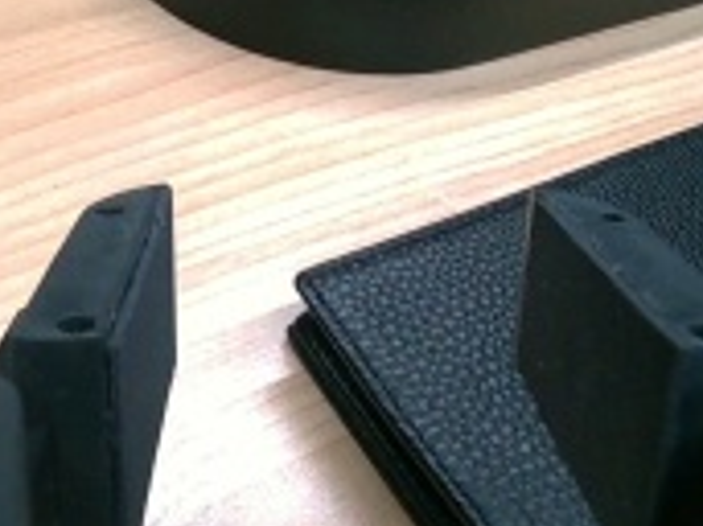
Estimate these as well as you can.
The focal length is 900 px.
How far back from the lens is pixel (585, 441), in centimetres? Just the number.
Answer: 9.2
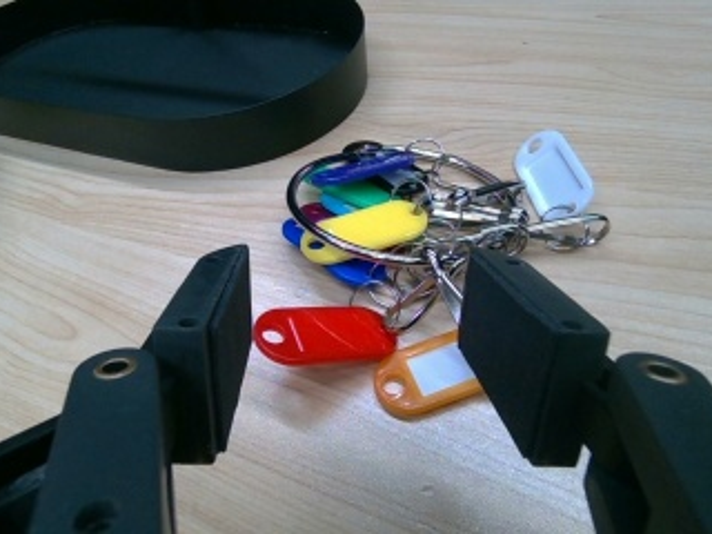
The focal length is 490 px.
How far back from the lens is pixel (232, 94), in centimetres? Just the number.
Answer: 27.7
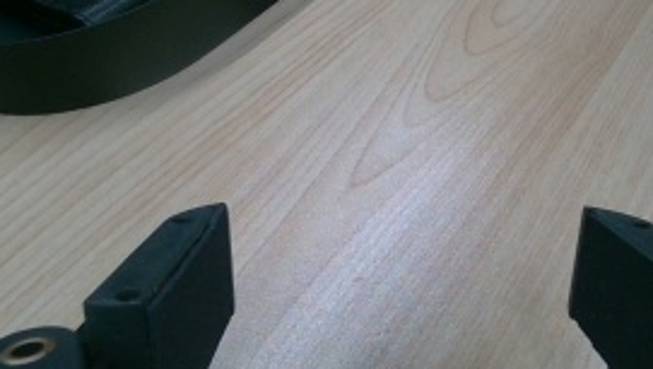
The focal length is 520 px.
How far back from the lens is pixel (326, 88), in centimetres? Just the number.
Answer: 19.5
